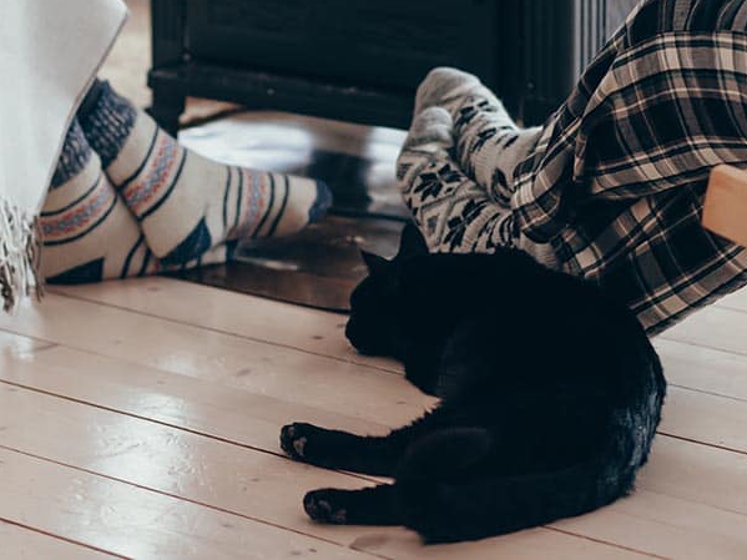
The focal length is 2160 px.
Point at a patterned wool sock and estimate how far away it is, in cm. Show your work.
Pixel: (190, 186)
Opposite edges: (77, 120), (297, 230)
Span in the image = √((297 - 77)² + (230 - 120)²) = 246 px
Real span ≈ 31.9 cm
Depth = focal length · real span / span in the image = 2160 · 31.9 / 246 = 280.1 cm
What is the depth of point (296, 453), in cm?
228.1
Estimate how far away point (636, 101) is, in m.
2.193
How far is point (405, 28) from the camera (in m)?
2.987
